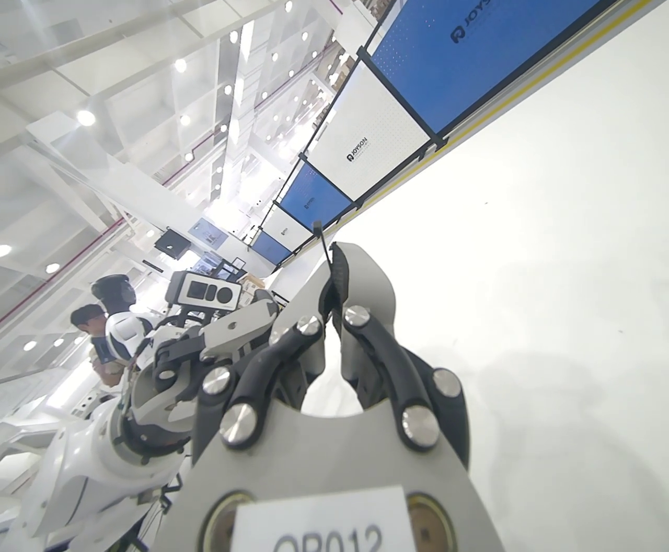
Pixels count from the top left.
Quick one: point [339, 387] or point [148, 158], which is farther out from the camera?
point [148, 158]
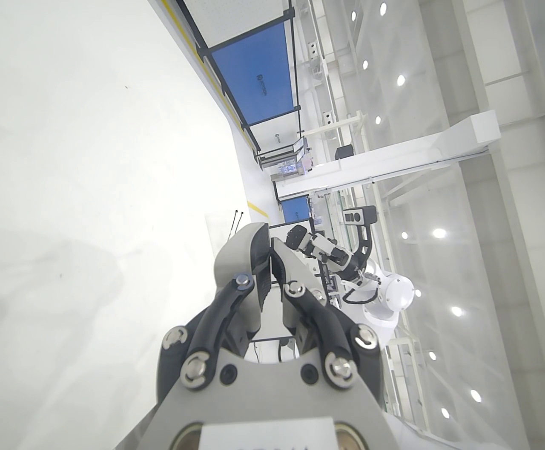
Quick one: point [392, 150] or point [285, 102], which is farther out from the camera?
point [392, 150]
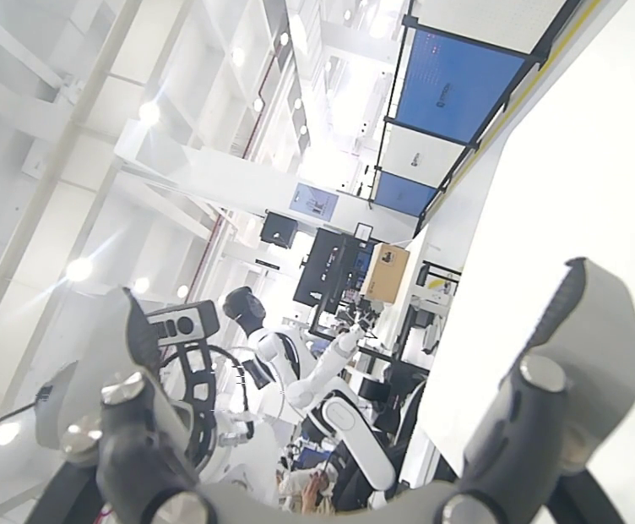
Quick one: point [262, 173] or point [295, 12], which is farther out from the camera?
point [295, 12]
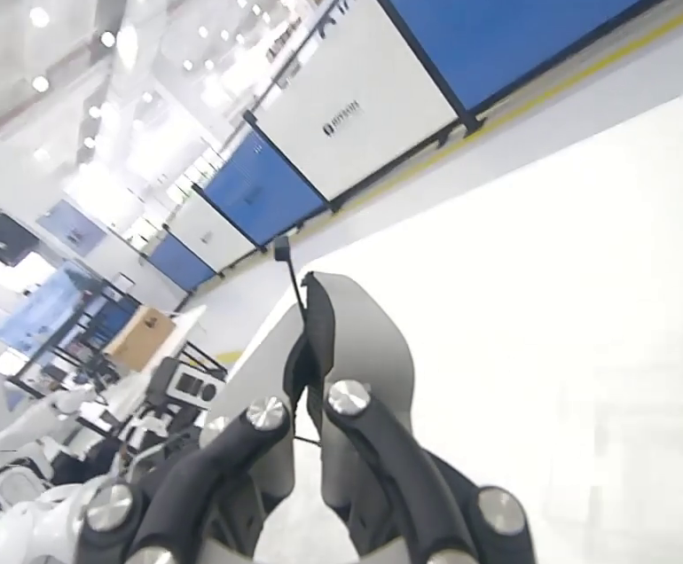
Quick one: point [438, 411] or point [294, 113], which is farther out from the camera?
point [294, 113]
